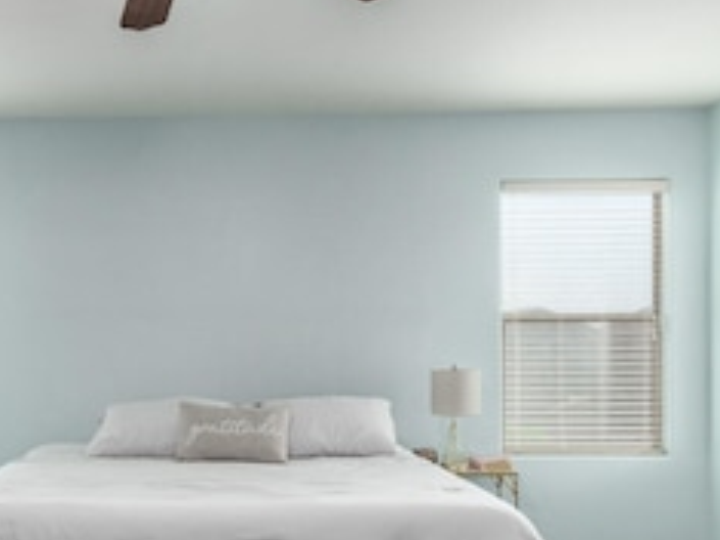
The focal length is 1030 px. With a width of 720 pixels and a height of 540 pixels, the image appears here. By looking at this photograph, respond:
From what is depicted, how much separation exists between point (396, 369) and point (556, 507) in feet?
3.71

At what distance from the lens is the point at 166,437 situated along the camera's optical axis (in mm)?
4911

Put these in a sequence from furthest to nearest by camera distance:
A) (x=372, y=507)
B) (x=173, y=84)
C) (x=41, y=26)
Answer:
1. (x=173, y=84)
2. (x=41, y=26)
3. (x=372, y=507)

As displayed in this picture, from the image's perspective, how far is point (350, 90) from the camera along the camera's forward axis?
5228mm

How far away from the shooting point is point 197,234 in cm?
567

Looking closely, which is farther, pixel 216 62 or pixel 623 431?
pixel 623 431

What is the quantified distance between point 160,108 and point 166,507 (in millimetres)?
2835

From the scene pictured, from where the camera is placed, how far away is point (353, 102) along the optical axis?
5481 mm

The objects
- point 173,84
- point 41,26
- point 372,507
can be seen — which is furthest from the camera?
point 173,84

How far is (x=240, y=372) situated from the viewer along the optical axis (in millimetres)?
5644

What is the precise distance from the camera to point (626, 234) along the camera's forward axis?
19.6ft

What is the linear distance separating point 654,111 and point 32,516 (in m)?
4.19

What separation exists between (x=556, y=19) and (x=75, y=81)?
87.2 inches

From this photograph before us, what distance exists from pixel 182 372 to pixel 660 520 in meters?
2.72

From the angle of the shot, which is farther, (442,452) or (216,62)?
(442,452)

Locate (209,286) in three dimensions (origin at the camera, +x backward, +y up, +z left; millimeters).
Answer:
(-5669, -97, 846)

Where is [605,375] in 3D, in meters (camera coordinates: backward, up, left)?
(-5.90, -0.60, -1.32)

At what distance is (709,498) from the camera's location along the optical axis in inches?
230

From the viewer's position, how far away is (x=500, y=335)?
19.1 feet

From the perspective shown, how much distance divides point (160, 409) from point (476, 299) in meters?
1.87

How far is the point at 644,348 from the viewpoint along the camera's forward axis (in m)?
5.94

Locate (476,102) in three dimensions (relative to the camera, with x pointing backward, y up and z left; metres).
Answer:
(-5.64, 0.87, -0.58)

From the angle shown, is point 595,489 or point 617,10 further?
point 595,489
